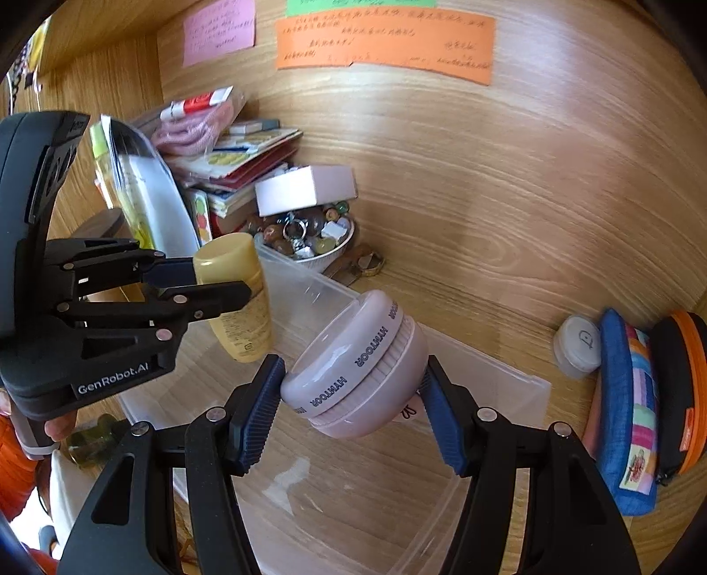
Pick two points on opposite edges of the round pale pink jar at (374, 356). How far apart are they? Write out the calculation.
True span ≈ 5.5 cm
Edges: (312, 425), (410, 317)
Span in pixels = √((410 - 312)² + (425 - 317)²) = 146 px
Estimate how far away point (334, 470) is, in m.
0.17
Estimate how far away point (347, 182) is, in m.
0.25
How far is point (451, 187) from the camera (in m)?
0.22
